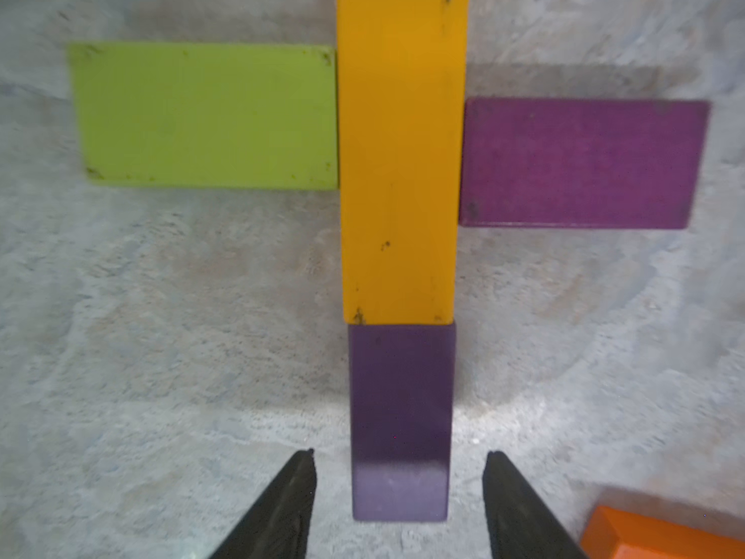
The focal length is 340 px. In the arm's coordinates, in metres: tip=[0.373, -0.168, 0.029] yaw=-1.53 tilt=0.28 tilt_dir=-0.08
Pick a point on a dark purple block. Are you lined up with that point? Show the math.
Dark purple block: pixel (401, 399)
Spot straight below the gripper: (401, 460)
Offset right in the picture: about 0.001 m
Offset up in the picture: about 0.018 m
Picture right, in the arm's axes = (cos(yaw), sin(yaw)) = (cos(-1.53), sin(-1.53)) = (0.041, -0.999)
Picture up, in the arm's axes = (-sin(yaw), cos(yaw)) = (0.999, 0.041)
Move = offset right * picture right + offset up * picture up = 0.001 * (0.041, -0.999) + 0.018 * (0.999, 0.041) = (0.018, 0.000) m
New position = tip + move = (0.373, -0.168) + (0.018, 0.000) = (0.391, -0.168) m
Distance to move = sqrt(0.018^2 + 0.000^2) = 0.018 m
Lined up (within 0.02 m)? 0.018 < 0.02, so yes
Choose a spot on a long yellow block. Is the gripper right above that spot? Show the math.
Long yellow block: pixel (398, 137)
Spot straight below the gripper: (401, 460)
Offset right in the picture: about 0.000 m
Offset up in the picture: about 0.081 m
Picture right, in the arm's axes = (cos(yaw), sin(yaw)) = (cos(-1.53), sin(-1.53)) = (0.041, -0.999)
Picture up, in the arm's axes = (-sin(yaw), cos(yaw)) = (0.999, 0.041)
Move = offset right * picture right + offset up * picture up = 0.000 * (0.041, -0.999) + 0.081 * (0.999, 0.041) = (0.081, 0.003) m
New position = tip + move = (0.373, -0.168) + (0.081, 0.003) = (0.454, -0.165) m
Distance to move = sqrt(0.081^2 + 0.003^2) = 0.081 m
Lined up (within 0.02 m)? 0.081 >= 0.02, so no
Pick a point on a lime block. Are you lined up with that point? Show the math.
Lime block: pixel (207, 115)
Spot straight below the gripper: (401, 460)
Offset right in the picture: about -0.044 m
Offset up in the picture: about 0.086 m
Picture right, in the arm's axes = (cos(yaw), sin(yaw)) = (cos(-1.53), sin(-1.53)) = (0.041, -0.999)
Picture up, in the arm's axes = (-sin(yaw), cos(yaw)) = (0.999, 0.041)
Move = offset right * picture right + offset up * picture up = -0.044 * (0.041, -0.999) + 0.086 * (0.999, 0.041) = (0.084, 0.047) m
New position = tip + move = (0.373, -0.168) + (0.084, 0.047) = (0.457, -0.121) m
Distance to move = sqrt(0.084^2 + 0.047^2) = 0.096 m
Lined up (within 0.02 m)? 0.096 >= 0.02, so no
